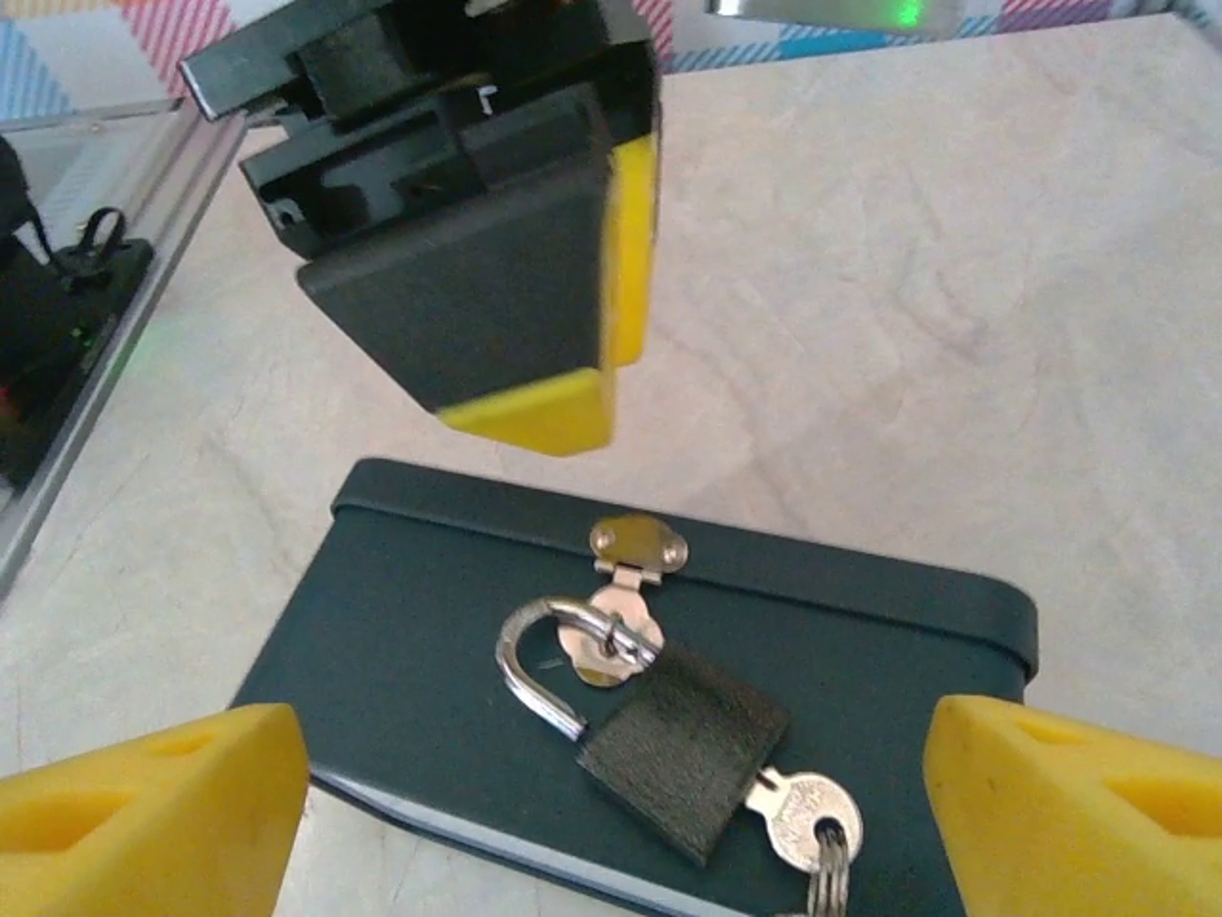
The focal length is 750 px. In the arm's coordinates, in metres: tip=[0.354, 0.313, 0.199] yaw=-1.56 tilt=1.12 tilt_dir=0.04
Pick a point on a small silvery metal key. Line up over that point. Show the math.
Small silvery metal key: at (802, 812)
Spot straight below the gripper: (630, 838)
Error right in the image ~ 0.031 m
Error up in the image ~ 0.003 m
Image right, in the arm's axes = (cos(yaw), sin(yaw)) = (cos(-1.56), sin(-1.56)) = (0.011, -1.000)
Image up, in the arm's axes = (-sin(yaw), cos(yaw)) = (1.000, 0.011)
Move = error right * image right + error up * image up = 0.031 * (0.011, -1.000) + 0.003 * (1.000, 0.011) = (0.003, -0.031) m
Target = tip + move = (0.354, 0.313) + (0.003, -0.031) = (0.357, 0.282) m
Distance to move = sqrt(0.003**2 + (-0.031)**2) = 0.031 m
Lined up already (within 0.02 m)? 0.031 >= 0.02, so no
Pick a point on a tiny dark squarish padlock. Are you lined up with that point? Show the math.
Tiny dark squarish padlock: at (680, 738)
Spot straight below the gripper: (630, 838)
Error right in the image ~ 0.010 m
Error up in the image ~ 0.015 m
Image right, in the arm's axes = (cos(yaw), sin(yaw)) = (cos(-1.56), sin(-1.56)) = (0.011, -1.000)
Image up, in the arm's axes = (-sin(yaw), cos(yaw)) = (1.000, 0.011)
Move = error right * image right + error up * image up = 0.010 * (0.011, -1.000) + 0.015 * (1.000, 0.011) = (0.015, -0.010) m
Target = tip + move = (0.354, 0.313) + (0.015, -0.010) = (0.369, 0.303) m
Distance to move = sqrt(0.015**2 + (-0.010)**2) = 0.018 m
Lined up (within 0.02 m)? 0.018 < 0.02, so yes
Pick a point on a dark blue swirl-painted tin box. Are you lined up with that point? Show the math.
Dark blue swirl-painted tin box: at (382, 652)
Spot straight below the gripper: (630, 838)
Error right in the image ~ -0.054 m
Error up in the image ~ 0.040 m
Image right, in the arm's axes = (cos(yaw), sin(yaw)) = (cos(-1.56), sin(-1.56)) = (0.011, -1.000)
Image up, in the arm's axes = (-sin(yaw), cos(yaw)) = (1.000, 0.011)
Move = error right * image right + error up * image up = -0.054 * (0.011, -1.000) + 0.040 * (1.000, 0.011) = (0.039, 0.054) m
Target = tip + move = (0.354, 0.313) + (0.039, 0.054) = (0.393, 0.367) m
Distance to move = sqrt(0.039**2 + 0.054**2) = 0.067 m
Lined up (within 0.02 m)? 0.067 >= 0.02, so no
